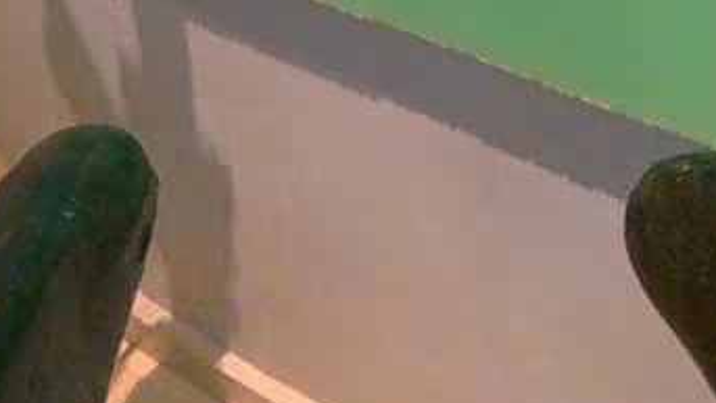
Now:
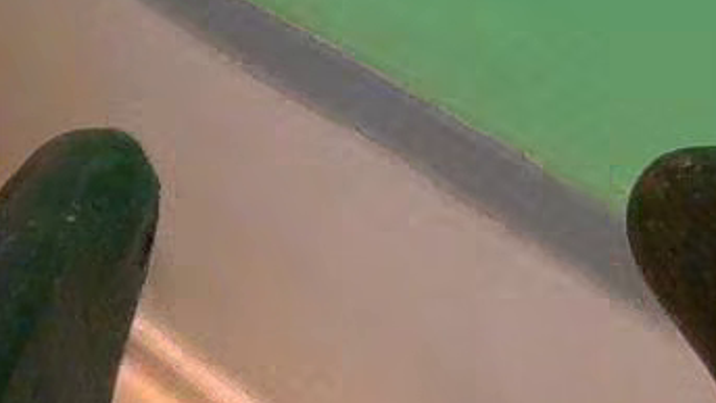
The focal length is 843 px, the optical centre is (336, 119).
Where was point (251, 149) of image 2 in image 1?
[293, 145]
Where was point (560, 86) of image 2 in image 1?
[607, 4]
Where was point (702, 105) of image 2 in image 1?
out of view
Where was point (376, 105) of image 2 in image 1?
[413, 70]
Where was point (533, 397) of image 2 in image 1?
[633, 369]
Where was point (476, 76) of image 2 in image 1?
[513, 11]
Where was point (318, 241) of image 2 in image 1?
[377, 233]
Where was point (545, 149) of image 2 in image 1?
[602, 80]
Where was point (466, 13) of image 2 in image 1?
out of view
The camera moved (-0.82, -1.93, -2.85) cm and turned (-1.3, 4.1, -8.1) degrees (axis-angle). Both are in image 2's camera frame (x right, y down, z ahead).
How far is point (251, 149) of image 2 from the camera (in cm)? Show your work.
Same point in image 1: (293, 145)
Lens distortion: small
With the camera's turn undone = (293, 145) rotated by (1.3, -4.1, 8.1) degrees = (231, 115)
Shift in y = 115 - 149 = -34 px
Pixels from centre = 115 - 119 = -4 px
Depth = (focal length * move down - pixels from centre * move ahead) / shift = (843 * (-1.93) - (-4) * (-2.85)) / (-34) = (-1626.99 - 11.4) / (-34) = -1638.39 / (-34) = 48.2 cm
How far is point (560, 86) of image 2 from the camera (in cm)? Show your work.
Same point in image 1: (607, 4)
Lens distortion: small
With the camera's turn undone = (607, 4) rotated by (1.3, -4.1, 8.1) degrees = (557, 22)
Shift in y = 22 - 86 = -64 px
Pixels from centre = 22 - 119 = -97 px
Depth = (focal length * move down - pixels from centre * move ahead) / shift = (843 * (-1.93) - (-97) * (-2.85)) / (-64) = (-1626.99 - 276.45) / (-64) = -1903.44 / (-64) = 29.7 cm
